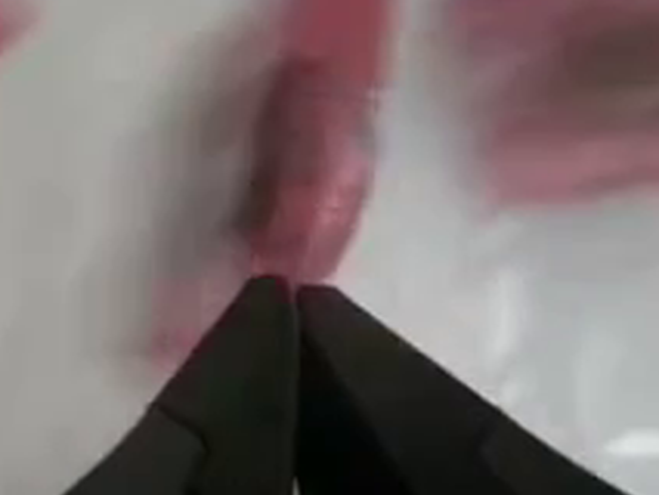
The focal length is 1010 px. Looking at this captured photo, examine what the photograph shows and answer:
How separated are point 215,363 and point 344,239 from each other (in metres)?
0.13

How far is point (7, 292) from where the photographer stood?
208mm

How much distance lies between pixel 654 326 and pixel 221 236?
0.09 metres

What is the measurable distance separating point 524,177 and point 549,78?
0.080 feet

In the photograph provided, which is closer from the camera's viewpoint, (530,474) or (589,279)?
(530,474)

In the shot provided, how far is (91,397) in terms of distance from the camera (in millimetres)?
203

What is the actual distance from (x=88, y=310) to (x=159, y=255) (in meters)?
0.02

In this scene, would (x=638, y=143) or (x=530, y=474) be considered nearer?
(x=530, y=474)

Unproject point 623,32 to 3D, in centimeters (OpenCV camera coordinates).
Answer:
(6.6, -4.9, 23.3)

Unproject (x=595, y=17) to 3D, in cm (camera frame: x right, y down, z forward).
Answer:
(6.0, -5.3, 23.4)

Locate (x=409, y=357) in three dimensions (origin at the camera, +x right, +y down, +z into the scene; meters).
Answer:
(0.007, 0.009, 0.089)

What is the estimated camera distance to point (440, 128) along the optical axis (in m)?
0.23

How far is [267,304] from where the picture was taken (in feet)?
0.32

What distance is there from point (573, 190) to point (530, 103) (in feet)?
0.07

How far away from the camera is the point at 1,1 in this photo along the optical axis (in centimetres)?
22.6

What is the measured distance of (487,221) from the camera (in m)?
0.22

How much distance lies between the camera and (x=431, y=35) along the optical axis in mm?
231

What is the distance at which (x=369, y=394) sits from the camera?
8.0cm

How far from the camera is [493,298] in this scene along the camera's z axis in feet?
0.71

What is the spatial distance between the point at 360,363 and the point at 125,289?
0.434 ft
